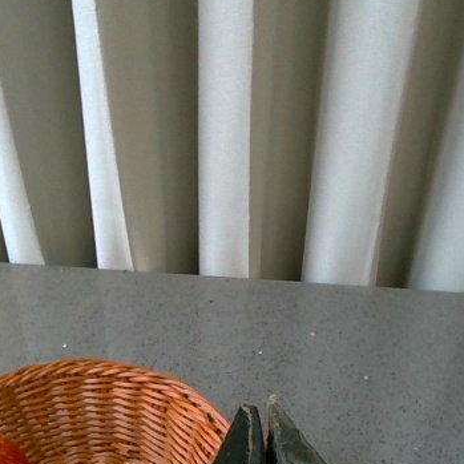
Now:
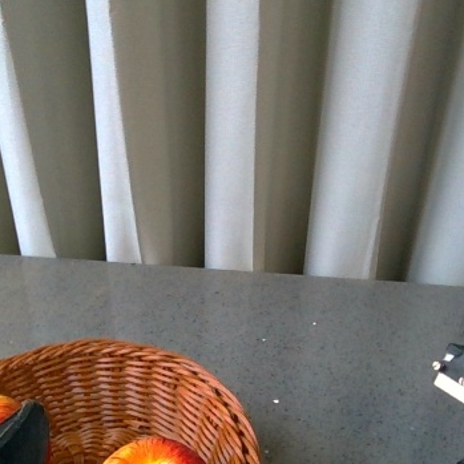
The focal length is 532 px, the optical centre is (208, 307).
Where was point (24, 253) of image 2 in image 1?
[12, 260]
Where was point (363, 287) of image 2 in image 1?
[363, 295]
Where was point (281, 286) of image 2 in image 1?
[278, 294]
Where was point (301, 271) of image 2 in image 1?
[298, 278]
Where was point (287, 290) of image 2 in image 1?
[285, 298]
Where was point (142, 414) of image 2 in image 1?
[131, 437]
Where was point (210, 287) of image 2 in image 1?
[204, 296]
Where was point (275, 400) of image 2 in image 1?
hidden
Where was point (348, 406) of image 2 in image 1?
[349, 424]
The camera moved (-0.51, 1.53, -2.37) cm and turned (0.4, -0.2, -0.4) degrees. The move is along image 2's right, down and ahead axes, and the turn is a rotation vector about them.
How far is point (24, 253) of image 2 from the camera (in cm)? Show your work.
Same point in image 1: (12, 260)
Lens distortion: small
Without the rotation = (12, 260) rotated by (-0.4, 0.2, 0.4) degrees = (15, 262)
Shift in x = 15 - 24 = -9 px, too small to triangulate
Depth: about 71.1 cm
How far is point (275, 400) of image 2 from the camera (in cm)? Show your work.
Same point in image 1: hidden, so can't triangulate
Depth: about 46.8 cm
